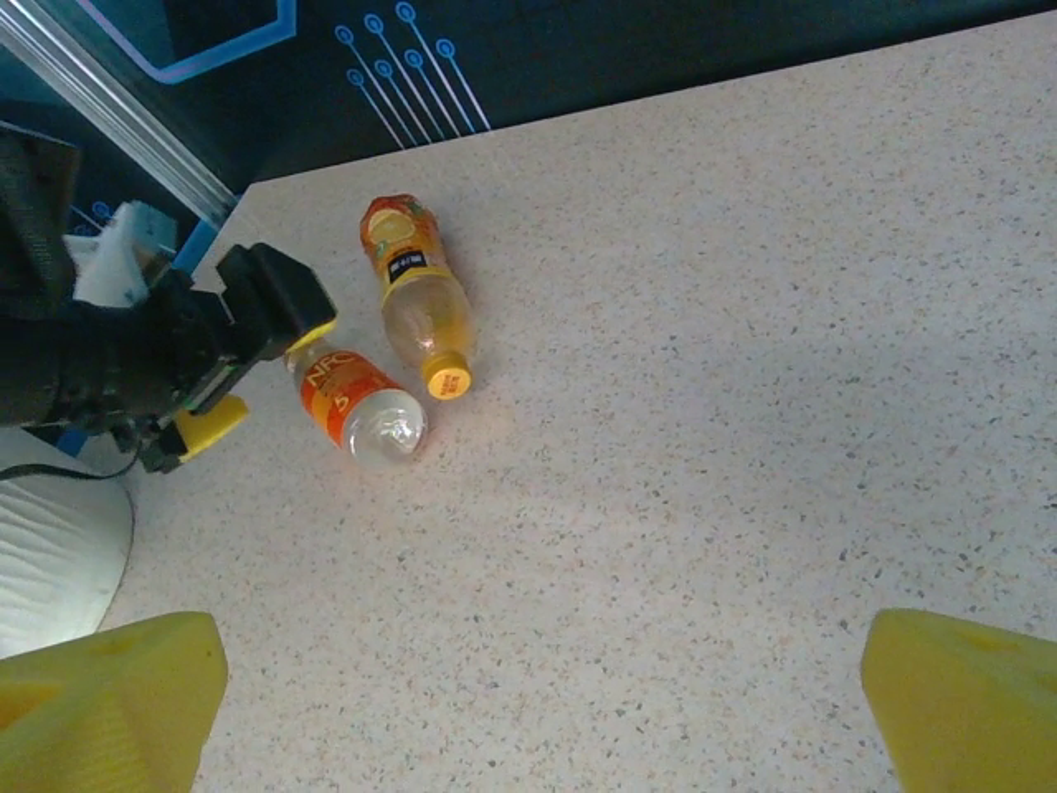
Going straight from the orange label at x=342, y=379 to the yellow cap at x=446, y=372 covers 72 millimetres.
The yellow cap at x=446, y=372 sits 417 millimetres from the camera.
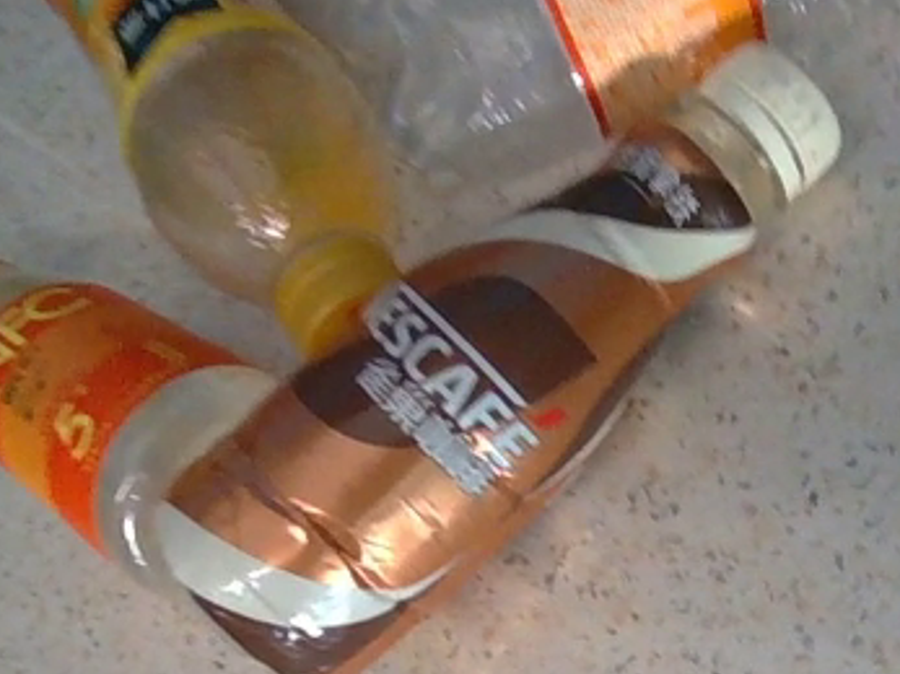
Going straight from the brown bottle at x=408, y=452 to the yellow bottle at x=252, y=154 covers 97 millimetres.
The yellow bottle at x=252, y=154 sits 241 millimetres from the camera.
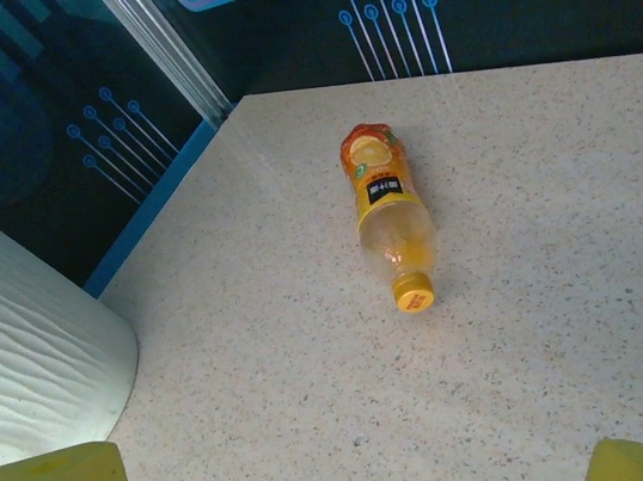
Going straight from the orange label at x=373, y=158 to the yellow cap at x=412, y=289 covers 146 millimetres.
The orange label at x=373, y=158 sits 425 millimetres from the camera.
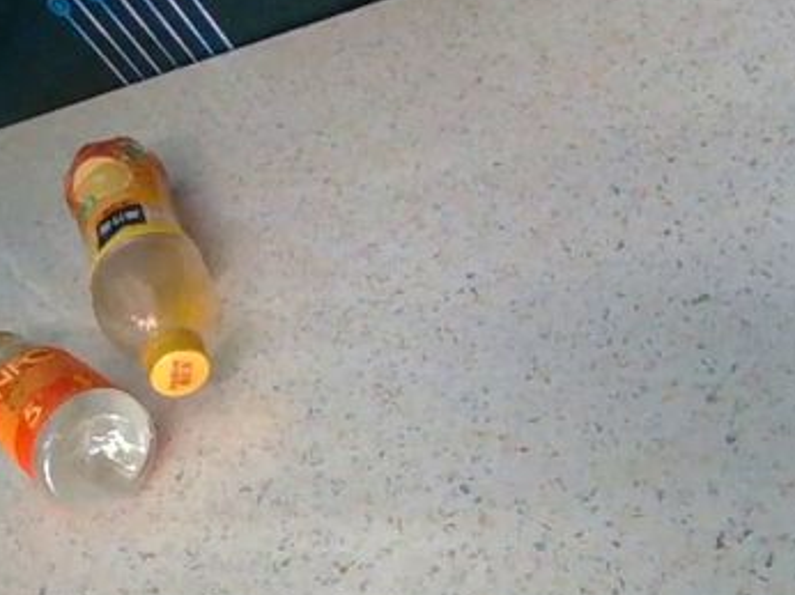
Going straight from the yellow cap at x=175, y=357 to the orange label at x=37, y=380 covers 73 millimetres.
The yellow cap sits 425 millimetres from the camera.
